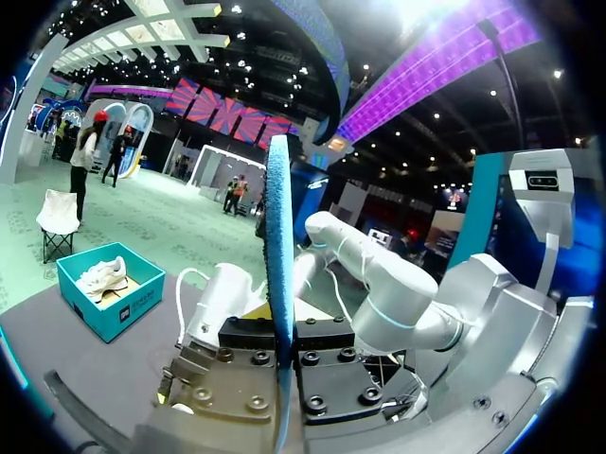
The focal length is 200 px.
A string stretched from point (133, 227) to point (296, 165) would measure 17.5 feet.
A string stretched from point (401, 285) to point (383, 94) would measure 17.8 feet.
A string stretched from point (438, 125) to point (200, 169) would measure 26.5 feet.
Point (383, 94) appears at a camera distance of 12.9 feet.
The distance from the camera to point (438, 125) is 12.9 feet.
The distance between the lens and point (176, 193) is 19.0 feet.
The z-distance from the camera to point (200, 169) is 22.2 feet.
